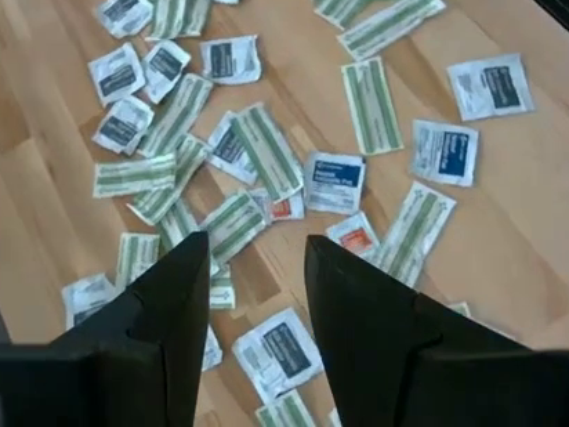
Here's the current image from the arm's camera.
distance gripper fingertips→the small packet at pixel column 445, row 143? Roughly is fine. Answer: The fingertips are 0.30 meters from the small packet at pixel column 445, row 143.
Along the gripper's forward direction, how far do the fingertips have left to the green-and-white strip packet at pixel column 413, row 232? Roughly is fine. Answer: Approx. 0.21 meters.
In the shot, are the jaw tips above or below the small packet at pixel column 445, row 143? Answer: In the shot, the jaw tips are below the small packet at pixel column 445, row 143.
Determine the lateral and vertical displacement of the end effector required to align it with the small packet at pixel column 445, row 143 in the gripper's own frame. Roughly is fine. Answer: Aligning the claw with the small packet at pixel column 445, row 143 in the gripper's own frame takes 0.17 meters to the right and 0.04 meters down.
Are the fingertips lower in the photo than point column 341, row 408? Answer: No.
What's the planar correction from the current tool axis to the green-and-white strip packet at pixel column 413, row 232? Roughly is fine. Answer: To center the green-and-white strip packet at pixel column 413, row 232 on the tool axis, the gripper moves 0.13 meters to the right and 0.10 meters down.
